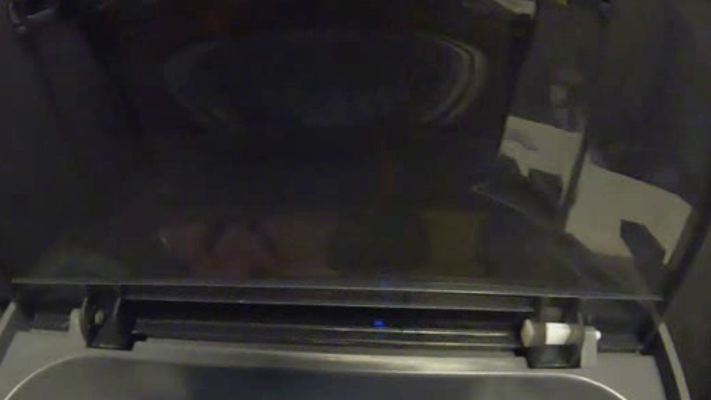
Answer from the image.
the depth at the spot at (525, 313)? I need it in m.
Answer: ~0.219 m
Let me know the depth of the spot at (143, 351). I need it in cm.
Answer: ~19.3 cm
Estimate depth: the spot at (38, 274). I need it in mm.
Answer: ~193 mm
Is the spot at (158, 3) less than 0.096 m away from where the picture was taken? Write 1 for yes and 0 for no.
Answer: 0
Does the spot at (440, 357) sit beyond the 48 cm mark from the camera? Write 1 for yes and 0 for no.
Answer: 0
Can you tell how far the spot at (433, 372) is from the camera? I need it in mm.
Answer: ~203 mm
